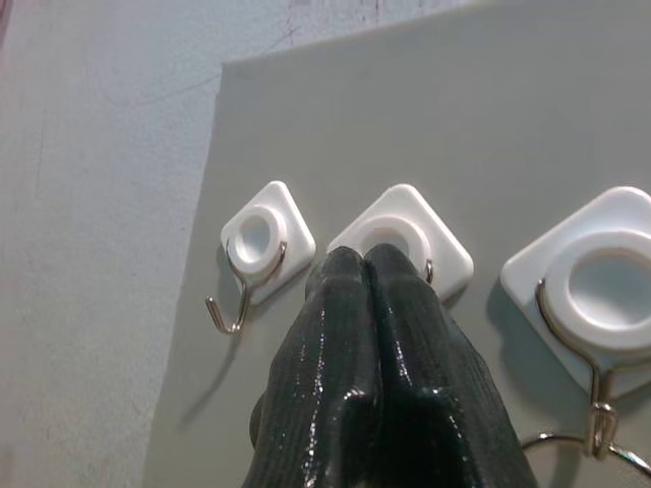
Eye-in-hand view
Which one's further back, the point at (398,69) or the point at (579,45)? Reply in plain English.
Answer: The farther one is the point at (398,69).
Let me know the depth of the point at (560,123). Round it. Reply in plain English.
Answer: Around 11 cm.
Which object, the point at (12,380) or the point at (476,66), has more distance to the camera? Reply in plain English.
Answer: The farther one is the point at (12,380).
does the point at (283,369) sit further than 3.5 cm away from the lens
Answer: Yes.
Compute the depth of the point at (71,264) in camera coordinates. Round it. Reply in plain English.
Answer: 27 cm.
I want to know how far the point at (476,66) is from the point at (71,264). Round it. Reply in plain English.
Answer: Roughly 27 cm.
